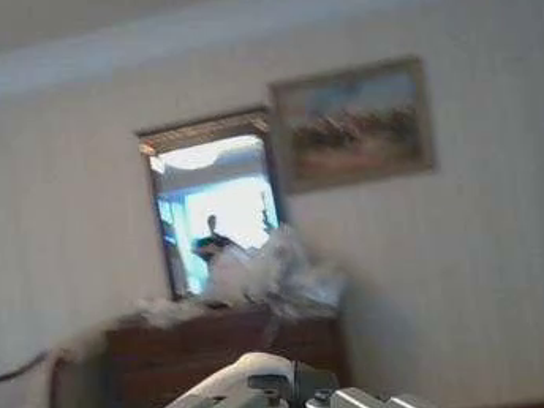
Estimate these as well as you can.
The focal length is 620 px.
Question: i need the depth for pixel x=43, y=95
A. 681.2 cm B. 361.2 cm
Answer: B.

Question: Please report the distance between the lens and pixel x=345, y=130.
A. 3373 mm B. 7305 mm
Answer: A.

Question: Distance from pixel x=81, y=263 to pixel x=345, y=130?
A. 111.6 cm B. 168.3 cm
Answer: B.

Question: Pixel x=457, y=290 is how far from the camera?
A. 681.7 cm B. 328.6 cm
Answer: B.

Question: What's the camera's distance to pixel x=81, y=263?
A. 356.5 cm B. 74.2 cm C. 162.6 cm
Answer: A.

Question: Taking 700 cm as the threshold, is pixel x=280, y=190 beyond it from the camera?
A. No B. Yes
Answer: A.

